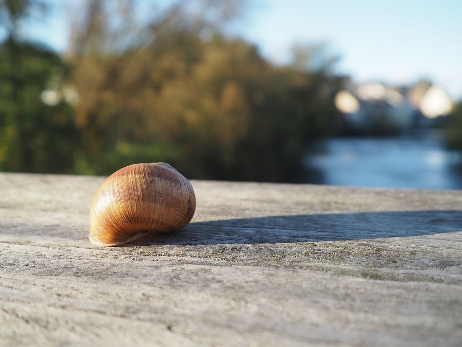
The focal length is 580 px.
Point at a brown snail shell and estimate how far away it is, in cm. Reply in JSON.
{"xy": [140, 203], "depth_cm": 20.1}
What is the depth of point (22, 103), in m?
0.298
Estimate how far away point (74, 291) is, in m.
0.197
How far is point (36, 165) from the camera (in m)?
0.299
